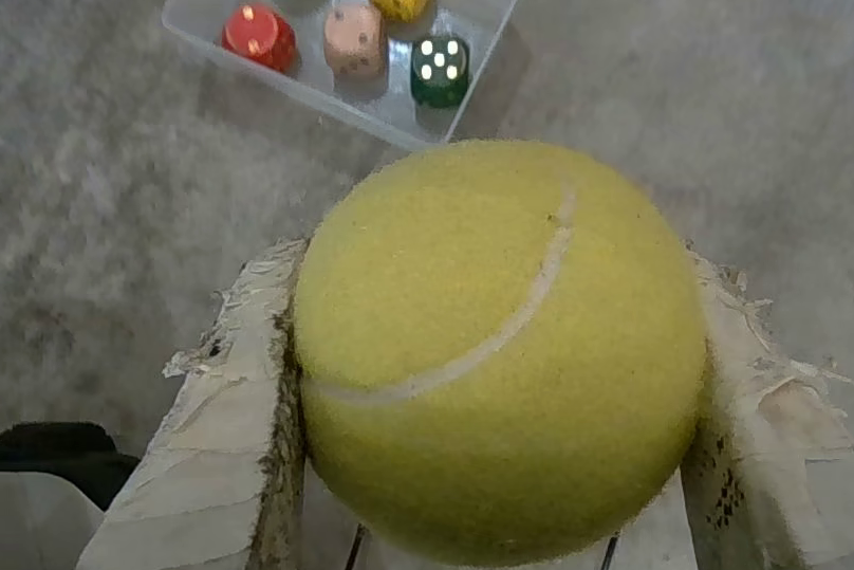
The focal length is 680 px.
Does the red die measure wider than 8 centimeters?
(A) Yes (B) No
B

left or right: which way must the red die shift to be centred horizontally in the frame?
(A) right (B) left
A

